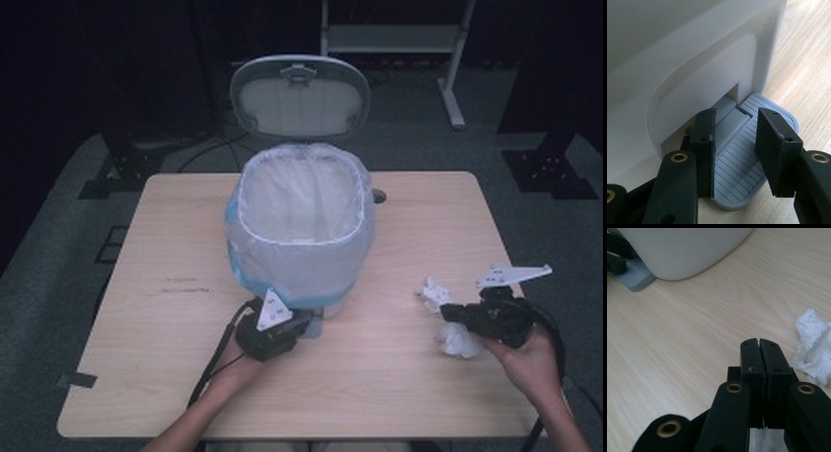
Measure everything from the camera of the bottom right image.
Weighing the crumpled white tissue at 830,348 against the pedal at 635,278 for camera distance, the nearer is the crumpled white tissue.
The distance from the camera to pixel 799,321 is 15.3cm.
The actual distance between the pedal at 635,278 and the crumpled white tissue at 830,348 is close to 23.3cm.
